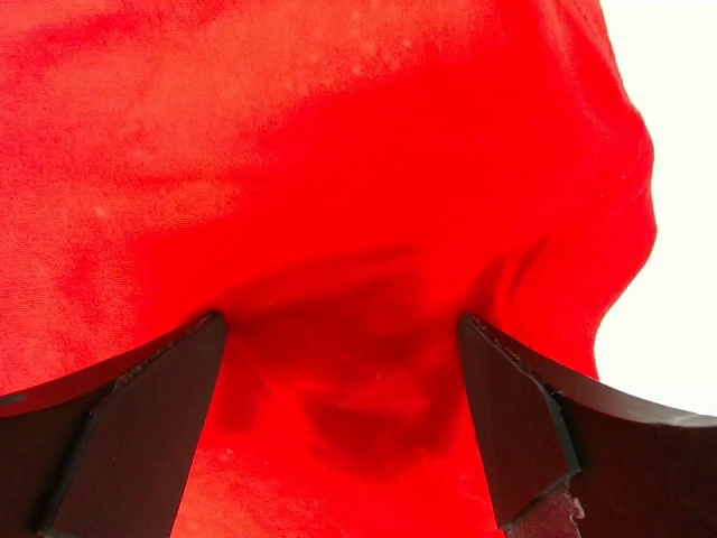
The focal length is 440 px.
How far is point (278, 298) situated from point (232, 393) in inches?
1.61

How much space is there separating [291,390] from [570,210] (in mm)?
110

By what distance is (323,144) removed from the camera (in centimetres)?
12.7

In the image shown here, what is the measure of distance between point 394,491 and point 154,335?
10.5cm

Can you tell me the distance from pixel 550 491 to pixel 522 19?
0.115 meters

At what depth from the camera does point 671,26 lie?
119mm

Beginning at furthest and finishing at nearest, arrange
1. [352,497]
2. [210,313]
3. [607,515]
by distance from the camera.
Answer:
[352,497]
[210,313]
[607,515]

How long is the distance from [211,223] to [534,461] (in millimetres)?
106

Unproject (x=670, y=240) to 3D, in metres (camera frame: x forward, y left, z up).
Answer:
(0.142, -0.102, 0.012)

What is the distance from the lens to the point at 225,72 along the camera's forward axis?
0.121m

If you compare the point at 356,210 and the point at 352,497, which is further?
the point at 352,497

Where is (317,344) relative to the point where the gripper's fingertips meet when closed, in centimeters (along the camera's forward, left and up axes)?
(0.1, 0.8, -0.7)

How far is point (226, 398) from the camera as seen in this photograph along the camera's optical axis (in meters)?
0.155

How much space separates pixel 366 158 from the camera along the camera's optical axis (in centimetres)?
12.9

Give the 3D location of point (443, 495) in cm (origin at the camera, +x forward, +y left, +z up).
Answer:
(16.6, -3.2, -8.4)

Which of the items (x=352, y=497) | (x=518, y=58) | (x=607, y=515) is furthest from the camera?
(x=352, y=497)

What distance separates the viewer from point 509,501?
0.332 ft

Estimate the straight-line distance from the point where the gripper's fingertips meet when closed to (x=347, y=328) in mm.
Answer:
3

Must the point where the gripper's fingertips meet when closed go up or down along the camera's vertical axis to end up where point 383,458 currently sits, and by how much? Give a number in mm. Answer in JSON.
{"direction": "down", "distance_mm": 51}

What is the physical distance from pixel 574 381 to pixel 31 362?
165 millimetres

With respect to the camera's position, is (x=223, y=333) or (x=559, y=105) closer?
(x=559, y=105)

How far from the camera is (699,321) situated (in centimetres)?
15.2

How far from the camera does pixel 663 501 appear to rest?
55mm

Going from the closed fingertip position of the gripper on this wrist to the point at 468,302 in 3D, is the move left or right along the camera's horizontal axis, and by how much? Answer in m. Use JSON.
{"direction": "right", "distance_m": 0.043}

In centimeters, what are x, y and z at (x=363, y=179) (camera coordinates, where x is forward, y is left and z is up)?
(13.1, -0.1, 2.8)

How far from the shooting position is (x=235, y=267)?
5.47 inches
